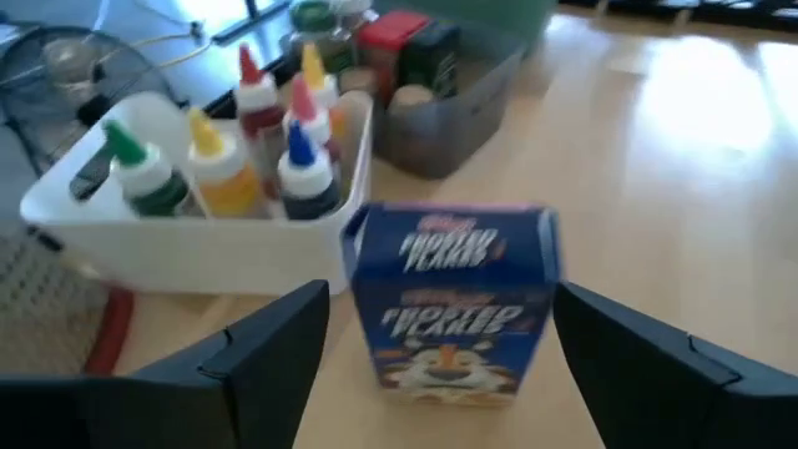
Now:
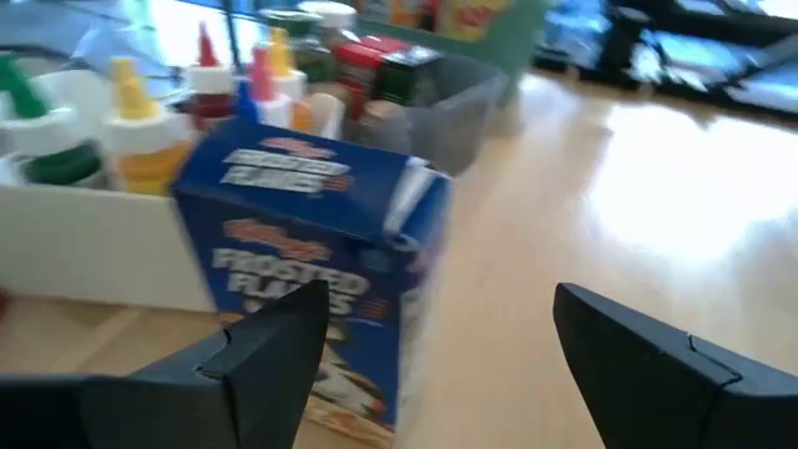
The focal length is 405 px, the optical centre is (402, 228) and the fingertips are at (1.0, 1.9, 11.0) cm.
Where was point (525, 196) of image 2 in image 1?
[553, 158]
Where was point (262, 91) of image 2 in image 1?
[306, 108]
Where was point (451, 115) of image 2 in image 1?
[474, 98]
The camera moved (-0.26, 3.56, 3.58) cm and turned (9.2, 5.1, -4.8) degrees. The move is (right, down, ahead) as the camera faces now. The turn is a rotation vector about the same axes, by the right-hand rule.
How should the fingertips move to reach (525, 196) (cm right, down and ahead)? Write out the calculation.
In image 1: (553, 158)
Lens distortion: small
Corrected for the turn = (553, 158) rotated by (-9.2, -5.1, 4.8) degrees = (514, 236)
Disparity in y = 236 - 196 = 40 px
Pixels from centre = 236 - 228 = 8 px
Depth = (focal length * move down - pixels from centre * move ahead) / disparity = (405 * 3.56 - 8 * 3.58) / 40 = (1441.8 - 28.64) / 40 = 1413.16 / 40 = 35.3 cm
Right of the camera = (x - centre x) * depth / focal length = (525 - 402) * 35.3 / 405 = 10.7 cm
Down from the camera = (y - centre y) * depth / focal length = (196 - 228) * 35.3 / 405 = -2.8 cm
From the fingertips = (right, down, depth) - fingertips = (10.7, -2.8, 35.3) - (1.0, 1.9, 11.0) = (9.7, -4.7, 24.3) cm
Would the fingertips close on that exact spot? no
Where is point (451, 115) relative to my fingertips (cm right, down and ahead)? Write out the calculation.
In image 1: (474, 98)
Lens distortion: small
Corrected for the turn = (474, 98) rotated by (-9.2, -5.1, 4.8) degrees = (443, 172)
Disparity in y = 172 - 115 = 57 px
Pixels from centre = 172 - 228 = -56 px
Depth = (focal length * move down - pixels from centre * move ahead) / disparity = (405 * 3.56 - (-56) * 3.58) / 57 = (1441.8 - (-200.48)) / 57 = 1642.28 / 57 = 28.8 cm
Right of the camera = (x - centre x) * depth / focal length = (451 - 402) * 28.8 / 405 = 3.5 cm
Down from the camera = (y - centre y) * depth / focal length = (115 - 228) * 28.8 / 405 = -8.0 cm
From the fingertips = (right, down, depth) - fingertips = (3.5, -8.0, 28.8) - (1.0, 1.9, 11.0) = (2.5, -9.9, 17.8) cm
Would the fingertips close on that exact spot? no
